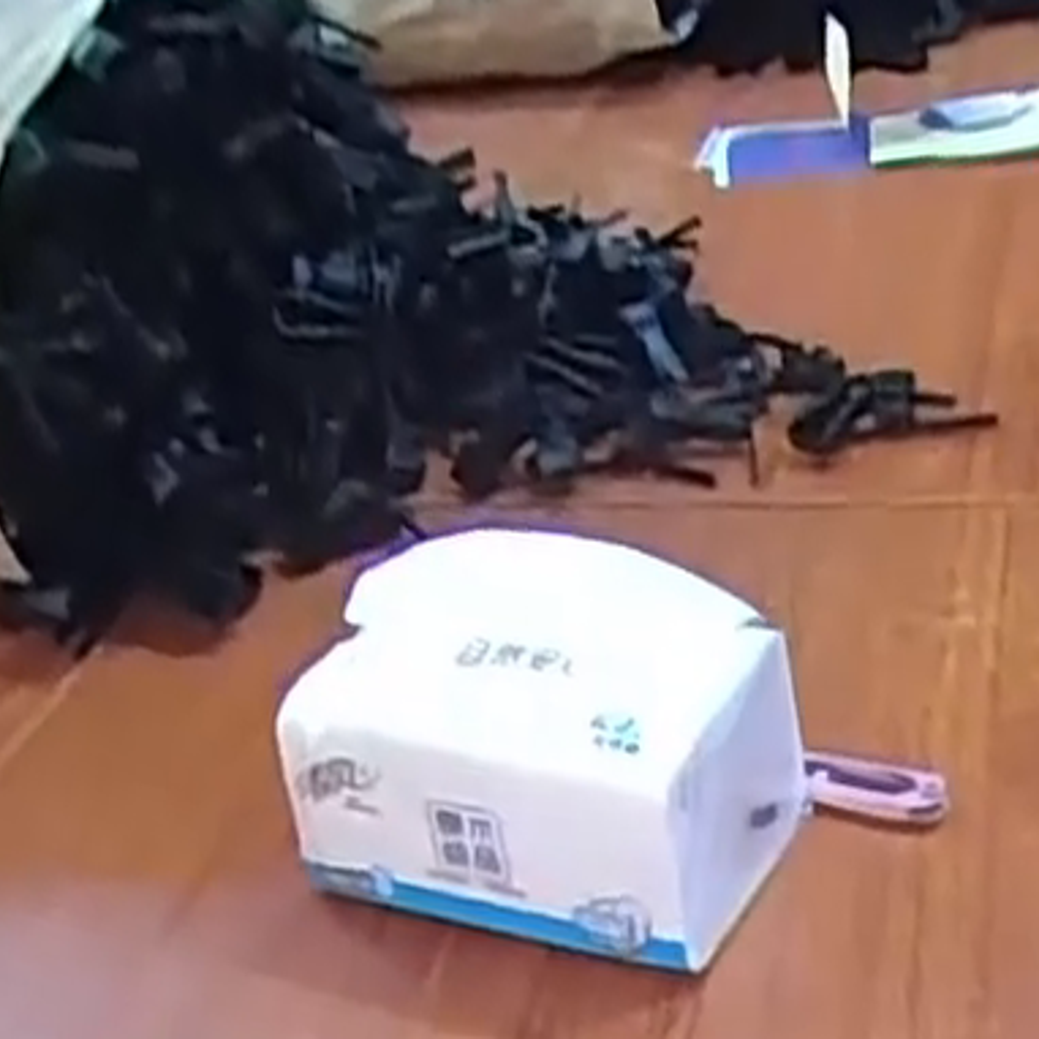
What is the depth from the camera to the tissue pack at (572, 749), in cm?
57.1
